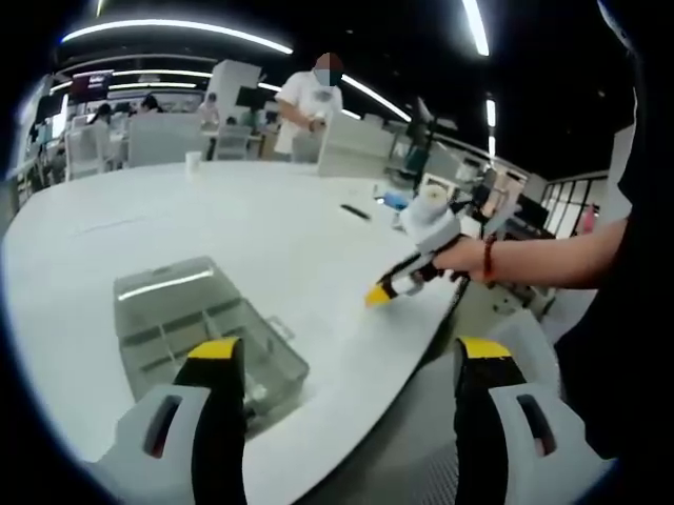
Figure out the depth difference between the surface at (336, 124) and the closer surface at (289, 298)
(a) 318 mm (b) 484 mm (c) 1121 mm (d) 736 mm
d
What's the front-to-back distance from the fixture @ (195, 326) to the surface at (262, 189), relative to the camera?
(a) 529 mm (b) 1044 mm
a
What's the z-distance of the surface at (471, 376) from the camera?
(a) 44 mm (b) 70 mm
b
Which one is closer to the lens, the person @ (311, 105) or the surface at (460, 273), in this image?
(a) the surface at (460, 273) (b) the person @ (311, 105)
a
